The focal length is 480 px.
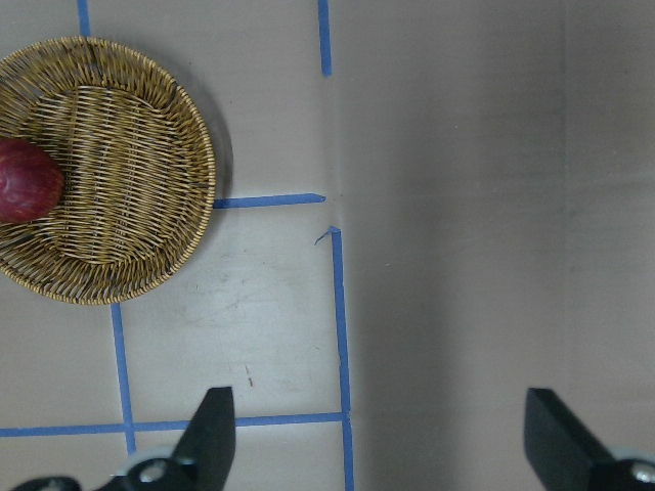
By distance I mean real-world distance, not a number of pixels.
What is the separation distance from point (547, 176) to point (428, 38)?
0.18m

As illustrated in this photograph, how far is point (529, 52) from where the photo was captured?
18.42 inches

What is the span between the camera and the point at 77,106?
0.47 metres

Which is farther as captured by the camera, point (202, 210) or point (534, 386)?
point (534, 386)

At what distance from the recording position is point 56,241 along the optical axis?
0.48 meters

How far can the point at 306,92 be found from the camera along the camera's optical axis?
47.3cm

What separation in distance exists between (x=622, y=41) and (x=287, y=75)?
332 mm

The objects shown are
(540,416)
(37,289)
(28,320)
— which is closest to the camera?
(540,416)

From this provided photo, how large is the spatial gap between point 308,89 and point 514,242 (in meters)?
0.26

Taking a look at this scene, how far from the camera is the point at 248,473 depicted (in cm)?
52.7

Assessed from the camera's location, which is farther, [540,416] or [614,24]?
[614,24]

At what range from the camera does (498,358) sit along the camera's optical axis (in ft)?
1.68

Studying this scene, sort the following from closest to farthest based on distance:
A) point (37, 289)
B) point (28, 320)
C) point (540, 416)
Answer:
point (540, 416)
point (37, 289)
point (28, 320)

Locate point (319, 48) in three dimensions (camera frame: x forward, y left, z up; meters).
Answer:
(0.467, 0.017, 0.193)

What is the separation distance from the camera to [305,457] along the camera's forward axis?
1.721 feet

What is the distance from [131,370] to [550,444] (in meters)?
0.48

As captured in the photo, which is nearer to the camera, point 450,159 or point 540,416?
point 540,416

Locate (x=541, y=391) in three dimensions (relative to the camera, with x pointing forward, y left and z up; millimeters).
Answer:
(140, -60, -43)

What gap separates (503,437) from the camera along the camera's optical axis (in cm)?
52.4

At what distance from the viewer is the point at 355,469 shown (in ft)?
1.73

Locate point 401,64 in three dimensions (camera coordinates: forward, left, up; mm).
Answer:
(470, -64, 178)

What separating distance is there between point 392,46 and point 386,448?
42.2cm

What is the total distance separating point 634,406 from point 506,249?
231 mm
